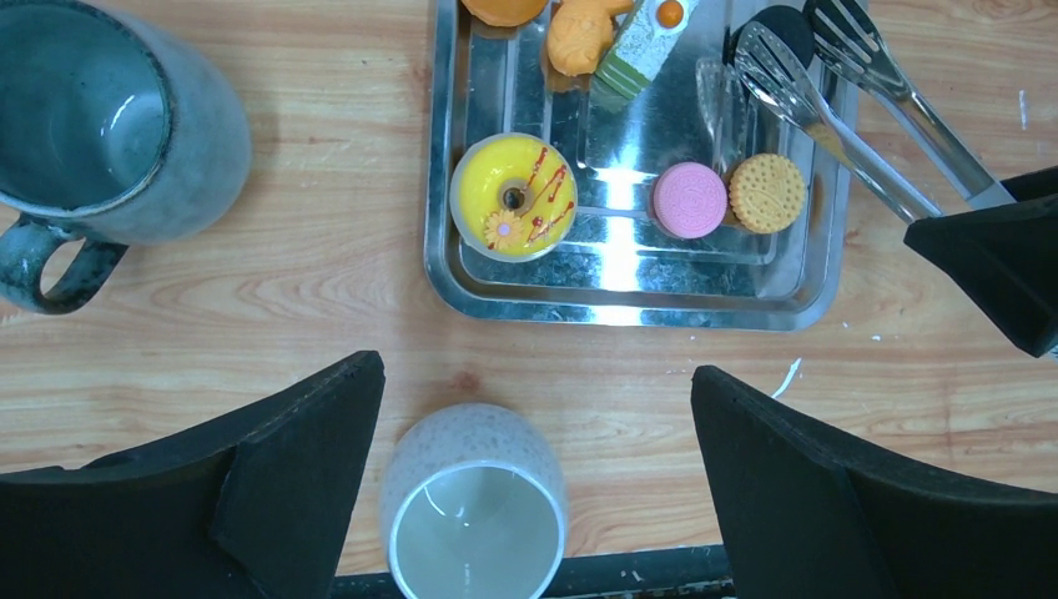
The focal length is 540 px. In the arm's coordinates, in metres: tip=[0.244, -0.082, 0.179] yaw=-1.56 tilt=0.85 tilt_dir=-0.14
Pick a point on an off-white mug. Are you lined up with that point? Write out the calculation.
Off-white mug: at (475, 504)
Where the gripper would land if it went straight down: (489, 325)
Gap right in the picture ≈ -0.006 m
Gap up in the picture ≈ -0.106 m
Picture right, in the arm's axes = (cos(yaw), sin(yaw)) = (cos(-1.56), sin(-1.56)) = (0.011, -1.000)
Picture up, in the arm's axes = (-sin(yaw), cos(yaw)) = (1.000, 0.011)
Move = gap right × picture right + gap up × picture up = -0.006 × (0.011, -1.000) + (-0.106) × (1.000, 0.011) = (-0.106, 0.005) m
New position = tip + move = (0.244, -0.082) + (-0.106, 0.005) = (0.138, -0.077) m
Distance to move = √((-0.106)² + 0.005²) = 0.106 m
Lined up (within 0.02 m)? 0.106 ≥ 0.02, so no
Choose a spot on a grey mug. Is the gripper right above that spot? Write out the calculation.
Grey mug: at (126, 152)
Where the gripper would land if it went straight down: (489, 325)
Gap right in the picture ≈ -0.188 m
Gap up in the picture ≈ 0.088 m
Picture right, in the arm's axes = (cos(yaw), sin(yaw)) = (cos(-1.56), sin(-1.56)) = (0.011, -1.000)
Picture up, in the arm's axes = (-sin(yaw), cos(yaw)) = (1.000, 0.011)
Move = gap right × picture right + gap up × picture up = -0.188 × (0.011, -1.000) + 0.088 × (1.000, 0.011) = (0.086, 0.189) m
New position = tip + move = (0.244, -0.082) + (0.086, 0.189) = (0.330, 0.107) m
Distance to move = √(0.086² + 0.189²) = 0.208 m
Lined up (within 0.02 m)? 0.208 ≥ 0.02, so no
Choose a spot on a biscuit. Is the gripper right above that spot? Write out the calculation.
Biscuit: at (765, 180)
Where the gripper would land if it went straight down: (489, 325)
Gap right in the picture ≈ 0.164 m
Gap up in the picture ≈ 0.091 m
Picture right, in the arm's axes = (cos(yaw), sin(yaw)) = (cos(-1.56), sin(-1.56)) = (0.011, -1.000)
Picture up, in the arm's axes = (-sin(yaw), cos(yaw)) = (1.000, 0.011)
Move = gap right × picture right + gap up × picture up = 0.164 × (0.011, -1.000) + 0.091 × (1.000, 0.011) = (0.093, -0.163) m
New position = tip + move = (0.244, -0.082) + (0.093, -0.163) = (0.337, -0.245) m
Distance to move = √(0.093² + (-0.163)²) = 0.188 m
Lined up (within 0.02 m)? 0.188 ≥ 0.02, so no
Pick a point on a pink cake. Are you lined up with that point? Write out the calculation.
Pink cake: at (689, 190)
Where the gripper would land if it went straight down: (489, 325)
Gap right in the picture ≈ 0.117 m
Gap up in the picture ≈ 0.083 m
Picture right, in the arm's axes = (cos(yaw), sin(yaw)) = (cos(-1.56), sin(-1.56)) = (0.011, -1.000)
Picture up, in the arm's axes = (-sin(yaw), cos(yaw)) = (1.000, 0.011)
Move = gap right × picture right + gap up × picture up = 0.117 × (0.011, -1.000) + 0.083 × (1.000, 0.011) = (0.084, -0.116) m
New position = tip + move = (0.244, -0.082) + (0.084, -0.116) = (0.328, -0.198) m
Distance to move = √(0.084² + (-0.116)²) = 0.143 m
Lined up (within 0.02 m)? 0.143 ≥ 0.02, so no
